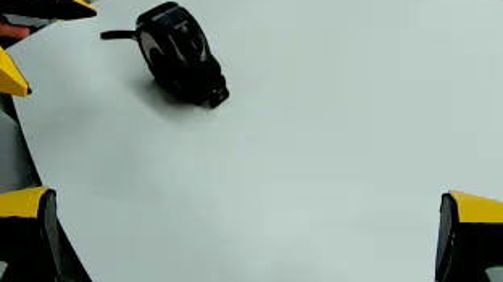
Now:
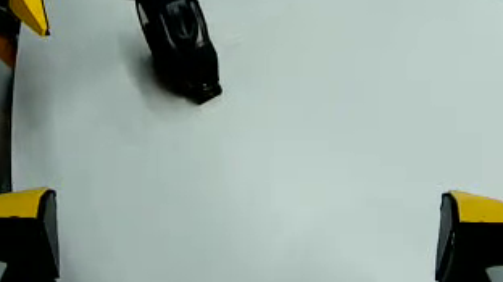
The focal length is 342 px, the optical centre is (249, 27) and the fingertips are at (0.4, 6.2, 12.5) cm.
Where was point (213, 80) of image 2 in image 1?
[221, 85]
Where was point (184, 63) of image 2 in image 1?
[194, 75]
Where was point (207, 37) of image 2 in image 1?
[208, 51]
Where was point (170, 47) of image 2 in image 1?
[181, 63]
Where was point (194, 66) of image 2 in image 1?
[203, 76]
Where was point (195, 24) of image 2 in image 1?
[200, 40]
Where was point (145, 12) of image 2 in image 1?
[153, 37]
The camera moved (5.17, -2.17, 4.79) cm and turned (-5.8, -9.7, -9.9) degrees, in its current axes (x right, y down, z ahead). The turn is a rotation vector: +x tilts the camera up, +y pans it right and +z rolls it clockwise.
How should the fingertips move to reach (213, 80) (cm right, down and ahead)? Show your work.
Match in image 1: (221, 85)
Lens distortion: small
With the camera's turn undone = (221, 85) rotated by (5.8, 9.7, 9.9) degrees = (272, 49)
Parallax in x = 272 − 213 = 59 px
Pixels from centre = 272 − 249 = 23 px
Depth = (focal length × move right − pixels from centre × move ahead) ÷ parallax = (342 × 5.17 − 23 × 4.79) ÷ 59 = (1768.14 − 110.17) ÷ 59 = 1657.97 ÷ 59 = 28.1 cm
Right of the camera = (x − centre x) × depth ÷ focal length = (213 − 249) × 28.1 ÷ 342 = -3.0 cm
Down from the camera = (y − centre y) × depth ÷ focal length = (80 − 27) × 28.1 ÷ 342 = 4.4 cm
Offset = (right, down, depth) − fingertips = (-3.0, 4.4, 28.1) − (0.4, 6.2, 12.5) = (-3.4, -1.8, 15.6) cm
Between the fingers? no
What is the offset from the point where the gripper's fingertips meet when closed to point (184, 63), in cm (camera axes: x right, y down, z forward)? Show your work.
Match in image 1: (194, 75)
Lens distortion: small
With the camera's turn undone = (194, 75) rotated by (5.8, 9.7, 9.9) degrees = (248, 35)
Parallax in x = 248 − 184 = 64 px
Pixels from centre = 248 − 249 = -1 px
Depth = (focal length × move right − pixels from centre × move ahead) ÷ parallax = (342 × 5.17 − (-1) × 4.79) ÷ 64 = (1768.14 − (-4.79)) ÷ 64 = 1772.93 ÷ 64 = 27.7 cm
Right of the camera = (x − centre x) × depth ÷ focal length = (184 − 249) × 27.7 ÷ 342 = -5.3 cm
Down from the camera = (y − centre y) × depth ÷ focal length = (63 − 27) × 27.7 ÷ 342 = 2.9 cm
Offset = (right, down, depth) − fingertips = (-5.3, 2.9, 27.7) − (0.4, 6.2, 12.5) = (-5.7, -3.3, 15.2) cm
Between the fingers? no
